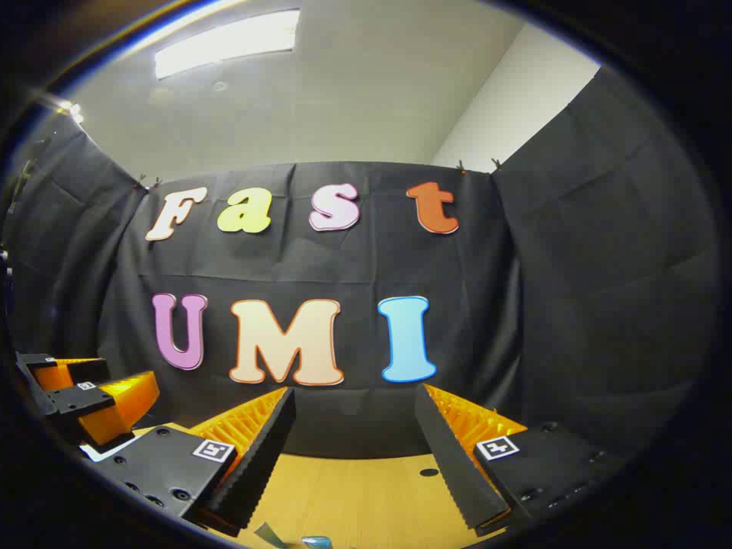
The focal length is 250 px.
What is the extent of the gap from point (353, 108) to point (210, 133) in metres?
1.50

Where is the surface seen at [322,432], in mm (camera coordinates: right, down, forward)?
(-134, 583, 631)

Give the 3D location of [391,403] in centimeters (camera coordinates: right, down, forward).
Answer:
(8.7, 47.4, 68.9)

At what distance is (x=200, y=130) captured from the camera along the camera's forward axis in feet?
5.43

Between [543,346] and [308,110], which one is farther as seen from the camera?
[308,110]

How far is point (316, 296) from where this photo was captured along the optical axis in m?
0.81

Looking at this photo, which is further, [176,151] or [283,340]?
[176,151]

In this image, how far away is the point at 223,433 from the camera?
7.7 centimetres

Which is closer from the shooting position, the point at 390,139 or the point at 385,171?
the point at 385,171

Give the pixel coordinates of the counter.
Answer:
(357, 496)

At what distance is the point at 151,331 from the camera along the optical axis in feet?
2.13

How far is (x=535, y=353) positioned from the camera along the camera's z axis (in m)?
0.74

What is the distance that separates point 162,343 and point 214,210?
2.227 feet

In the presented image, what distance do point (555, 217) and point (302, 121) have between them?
2304 millimetres

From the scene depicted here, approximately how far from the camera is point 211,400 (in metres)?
0.61

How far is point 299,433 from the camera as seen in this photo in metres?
0.62

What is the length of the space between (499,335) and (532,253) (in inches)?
16.21

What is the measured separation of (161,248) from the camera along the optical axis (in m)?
0.79
